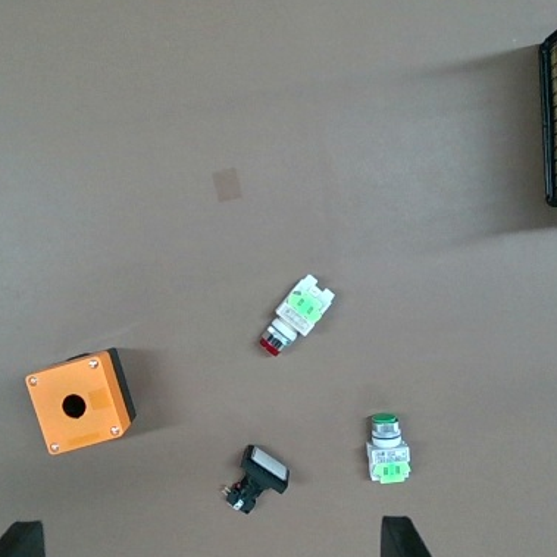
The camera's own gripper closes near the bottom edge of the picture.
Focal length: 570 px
Which side would I find the orange box at <80, 397> on relative to my fingers, left or right? left
What's the approach distance from the fingertips to the orange box at <80, 397>? A rough figure will do. 35 cm
